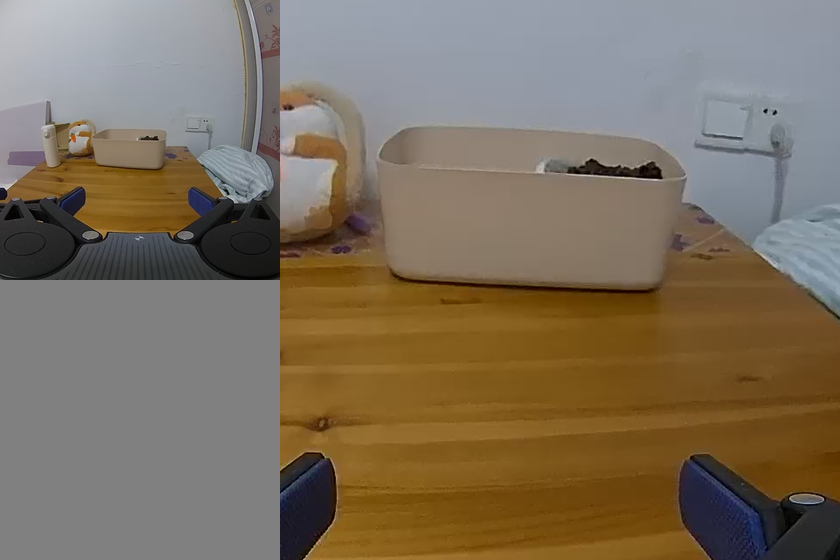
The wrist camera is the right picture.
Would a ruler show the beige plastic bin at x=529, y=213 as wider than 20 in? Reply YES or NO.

NO

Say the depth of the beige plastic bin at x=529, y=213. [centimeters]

Approximately 58.5 cm

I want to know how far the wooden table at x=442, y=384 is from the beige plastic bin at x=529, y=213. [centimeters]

Approximately 19.0 cm

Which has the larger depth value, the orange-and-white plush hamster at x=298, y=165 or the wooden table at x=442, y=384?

The orange-and-white plush hamster

